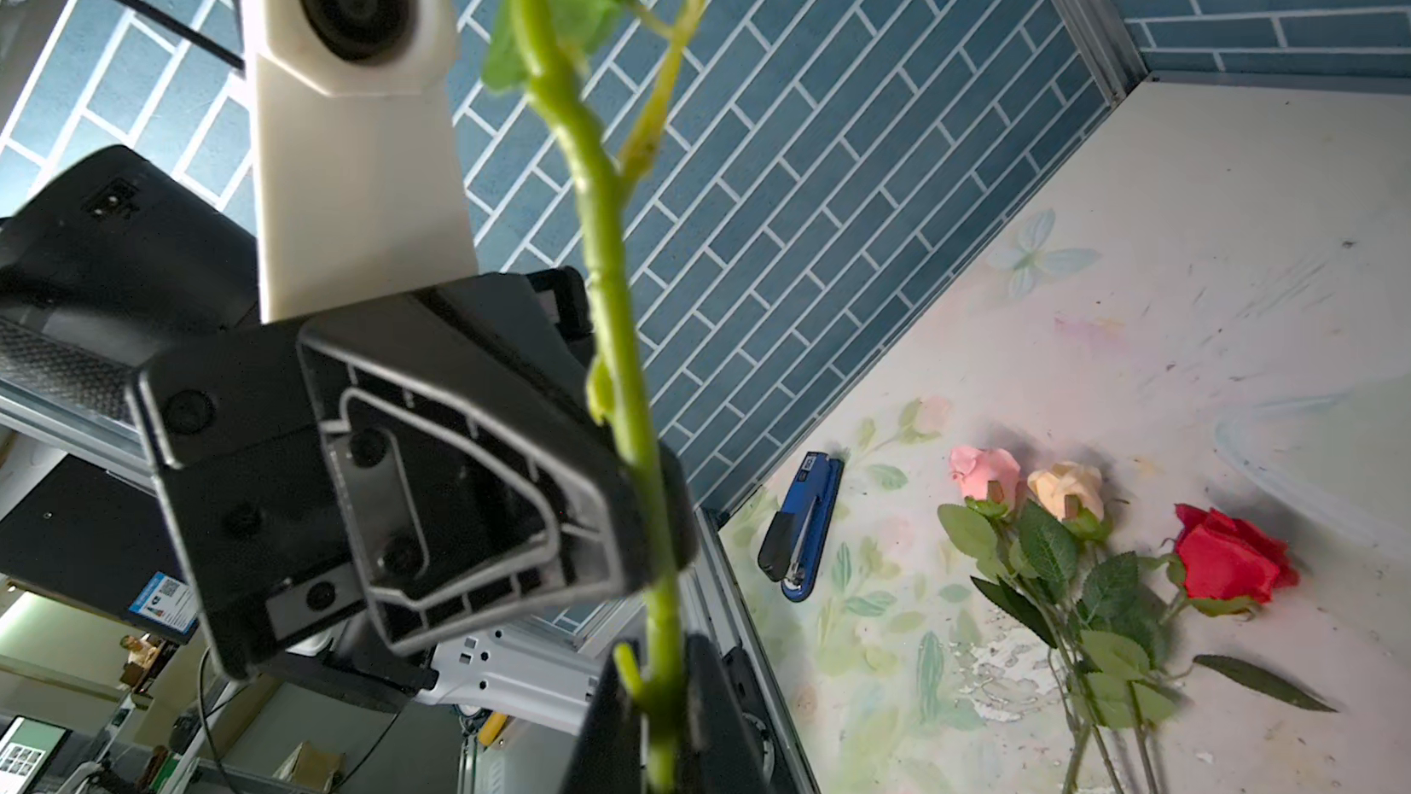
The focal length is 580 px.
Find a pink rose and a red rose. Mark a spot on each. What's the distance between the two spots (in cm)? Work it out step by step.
Pink rose: at (990, 467), depth ≈ 50.2 cm
Red rose: at (1233, 559), depth ≈ 35.6 cm
Gap across the image ≈ 7.0 cm
Depth gap = 50.2 − 35.6 = 14.6 cm
Total distance = √(gap across the image² + depth gap²) = √(7.0² + 14.6²) = 16.2 cm
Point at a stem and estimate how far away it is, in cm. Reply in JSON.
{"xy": [1080, 737], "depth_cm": 39.7}
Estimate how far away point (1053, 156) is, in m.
0.729
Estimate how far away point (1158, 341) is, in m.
0.496
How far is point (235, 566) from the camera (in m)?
0.106
